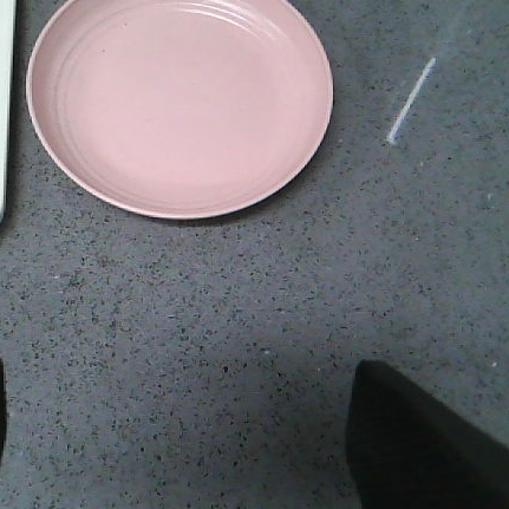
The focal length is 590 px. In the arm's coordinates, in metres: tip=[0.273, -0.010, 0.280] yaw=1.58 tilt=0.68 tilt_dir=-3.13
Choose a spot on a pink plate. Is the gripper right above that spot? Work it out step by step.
Pink plate: at (181, 103)
Going straight down, the gripper lands at: (172, 430)
Error right in the image ≈ 0.001 m
Error up in the image ≈ 0.214 m
Image right, in the arm's axes = (cos(yaw), sin(yaw)) = (cos(1.58), sin(1.58)) = (-0.009, 1.000)
Image up, in the arm's axes = (-sin(yaw), cos(yaw)) = (-1.000, -0.009)
Move = error right × image right + error up × image up = 0.001 × (-0.009, 1.000) + 0.214 × (-1.000, -0.009) = (-0.214, -0.001) m
Target = tip + move = (0.273, -0.010) + (-0.214, -0.001) = (0.059, -0.011) m
Distance to move = √((-0.214)² + (-0.001)²) = 0.214 m
Lined up (within 0.02 m)? 0.214 ≥ 0.02, so no
